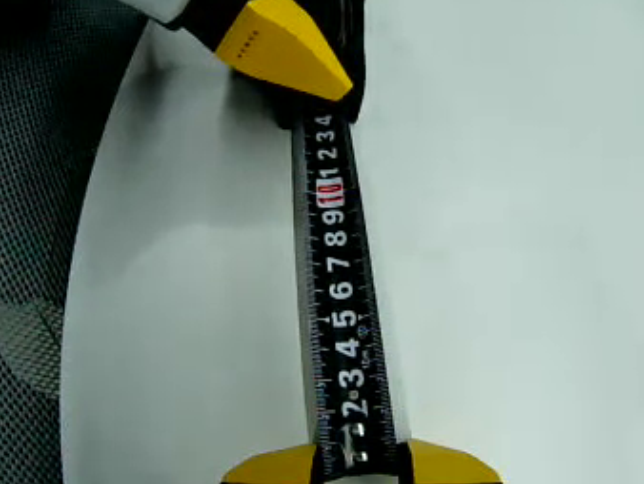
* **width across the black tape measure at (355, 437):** 24 mm
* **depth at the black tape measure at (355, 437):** 107 mm
